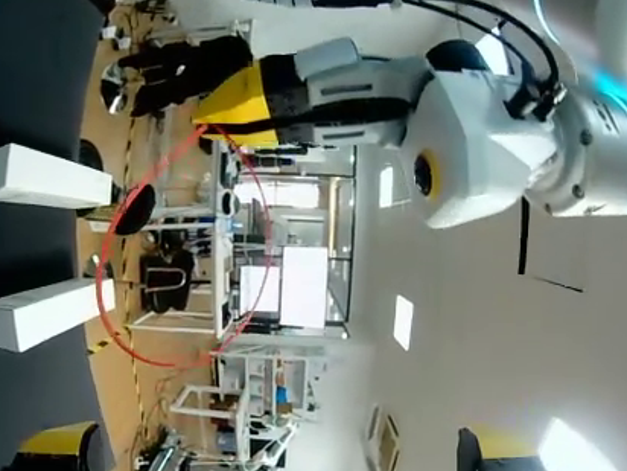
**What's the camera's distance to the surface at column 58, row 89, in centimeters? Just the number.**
44.9

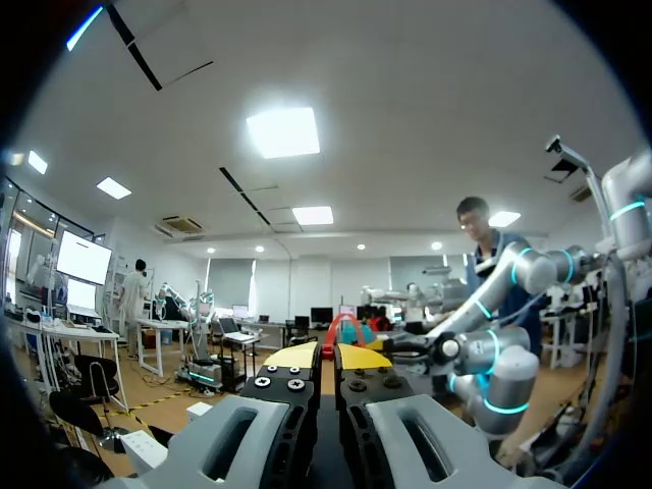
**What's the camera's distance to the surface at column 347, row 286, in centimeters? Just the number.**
497.3

